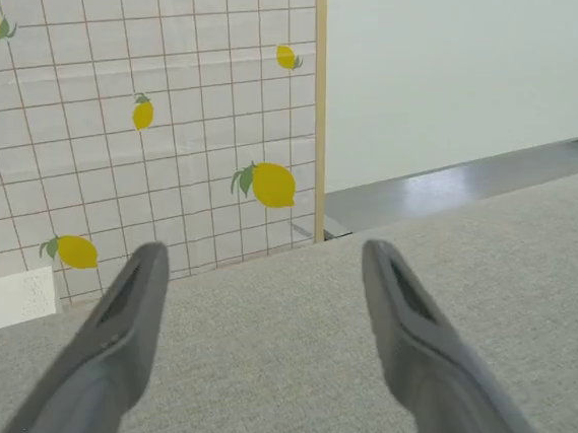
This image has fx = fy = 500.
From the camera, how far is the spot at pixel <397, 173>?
1227 mm
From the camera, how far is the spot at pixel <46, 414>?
65 mm
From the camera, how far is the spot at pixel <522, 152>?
1414 mm
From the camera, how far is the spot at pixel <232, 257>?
860 mm
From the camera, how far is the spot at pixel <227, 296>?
273 mm
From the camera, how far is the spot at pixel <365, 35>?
1040 mm
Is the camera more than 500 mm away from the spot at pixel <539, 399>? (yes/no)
no
